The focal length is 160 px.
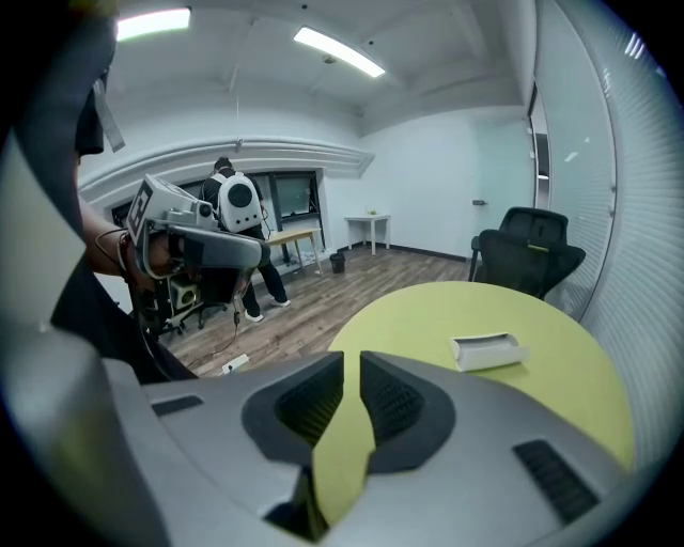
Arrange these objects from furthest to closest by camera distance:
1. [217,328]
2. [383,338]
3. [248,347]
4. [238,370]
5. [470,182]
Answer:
[470,182], [217,328], [248,347], [238,370], [383,338]

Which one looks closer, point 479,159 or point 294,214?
point 479,159

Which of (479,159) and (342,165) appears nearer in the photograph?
(479,159)

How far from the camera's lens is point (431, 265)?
2484mm

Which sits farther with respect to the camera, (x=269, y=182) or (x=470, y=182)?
(x=269, y=182)

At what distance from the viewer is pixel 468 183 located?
74.26 inches

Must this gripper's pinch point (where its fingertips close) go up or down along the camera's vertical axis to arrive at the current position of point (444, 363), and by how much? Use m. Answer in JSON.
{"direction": "down", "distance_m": 0.140}

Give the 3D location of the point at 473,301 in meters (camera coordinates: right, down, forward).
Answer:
(0.417, 0.098, 0.442)

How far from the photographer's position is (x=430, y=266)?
2.446 m

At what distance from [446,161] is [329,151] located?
1.960 m

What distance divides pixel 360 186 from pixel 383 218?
1.075 m

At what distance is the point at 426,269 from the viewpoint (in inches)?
92.84

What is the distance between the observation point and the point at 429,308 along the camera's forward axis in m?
0.458

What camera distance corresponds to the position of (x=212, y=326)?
152.1 cm

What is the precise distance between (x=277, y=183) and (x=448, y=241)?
10.811 ft

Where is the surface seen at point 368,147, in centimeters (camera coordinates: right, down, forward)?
(45.8, -269.0, 294.6)

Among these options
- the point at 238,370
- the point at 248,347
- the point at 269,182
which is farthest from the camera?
the point at 269,182

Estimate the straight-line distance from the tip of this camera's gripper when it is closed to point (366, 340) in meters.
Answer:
0.301

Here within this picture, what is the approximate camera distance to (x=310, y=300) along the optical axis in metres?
1.918

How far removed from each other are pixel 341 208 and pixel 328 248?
2.977 ft

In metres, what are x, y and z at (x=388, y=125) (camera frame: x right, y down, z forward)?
(0.803, -2.846, 2.411)

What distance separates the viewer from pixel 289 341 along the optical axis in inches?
52.43

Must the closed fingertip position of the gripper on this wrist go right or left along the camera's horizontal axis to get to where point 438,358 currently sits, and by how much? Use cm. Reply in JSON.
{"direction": "right", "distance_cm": 20.6}

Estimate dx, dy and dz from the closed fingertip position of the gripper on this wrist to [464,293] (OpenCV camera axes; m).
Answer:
(0.426, 0.023, 0.390)

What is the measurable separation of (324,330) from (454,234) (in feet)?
8.247

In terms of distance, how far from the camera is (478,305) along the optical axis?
16.73 inches

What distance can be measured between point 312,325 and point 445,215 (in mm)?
2626
